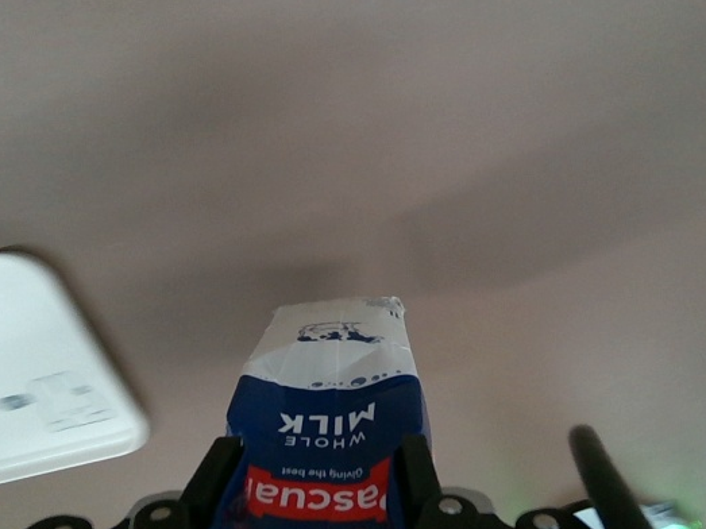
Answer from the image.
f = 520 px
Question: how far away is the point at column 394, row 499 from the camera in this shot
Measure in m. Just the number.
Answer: 0.147

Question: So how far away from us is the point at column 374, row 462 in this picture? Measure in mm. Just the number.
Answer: 160

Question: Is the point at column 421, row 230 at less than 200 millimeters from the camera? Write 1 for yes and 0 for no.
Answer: 0

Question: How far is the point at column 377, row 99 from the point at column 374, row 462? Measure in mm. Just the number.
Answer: 257

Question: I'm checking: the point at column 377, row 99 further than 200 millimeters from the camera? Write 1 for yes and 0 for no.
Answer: 1

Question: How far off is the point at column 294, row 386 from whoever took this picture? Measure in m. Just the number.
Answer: 0.192

